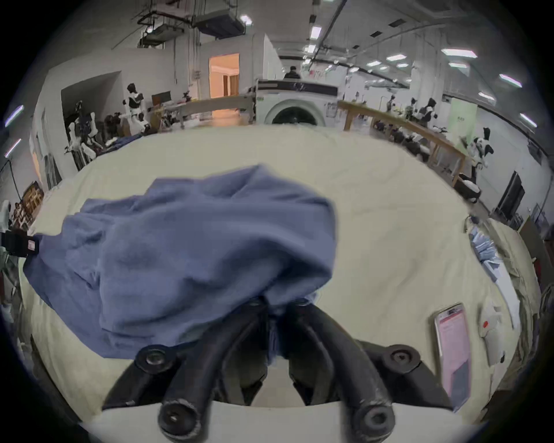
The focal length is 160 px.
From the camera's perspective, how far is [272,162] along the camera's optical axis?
0.357 metres

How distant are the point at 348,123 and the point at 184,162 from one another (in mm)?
1207

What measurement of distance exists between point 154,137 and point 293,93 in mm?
949

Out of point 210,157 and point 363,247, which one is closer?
point 363,247

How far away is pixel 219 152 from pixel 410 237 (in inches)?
18.73

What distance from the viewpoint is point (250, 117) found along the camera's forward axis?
1.327 meters

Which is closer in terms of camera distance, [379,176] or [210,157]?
[379,176]

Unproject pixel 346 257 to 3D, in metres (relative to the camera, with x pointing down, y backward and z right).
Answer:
(0.043, -0.181, 0.082)

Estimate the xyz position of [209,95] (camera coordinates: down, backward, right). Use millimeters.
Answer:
(-4645, -4541, -2503)

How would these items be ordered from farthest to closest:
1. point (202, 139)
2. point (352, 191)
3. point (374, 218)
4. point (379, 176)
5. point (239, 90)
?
point (239, 90) > point (202, 139) > point (379, 176) > point (352, 191) > point (374, 218)

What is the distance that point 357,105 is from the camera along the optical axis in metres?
0.885

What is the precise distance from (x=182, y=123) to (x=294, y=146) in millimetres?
1630

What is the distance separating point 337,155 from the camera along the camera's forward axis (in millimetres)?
408

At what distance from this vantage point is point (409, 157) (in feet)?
1.818

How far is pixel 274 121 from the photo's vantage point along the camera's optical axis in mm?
1097

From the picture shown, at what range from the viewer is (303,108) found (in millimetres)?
991

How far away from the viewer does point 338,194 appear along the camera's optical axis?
27.0cm

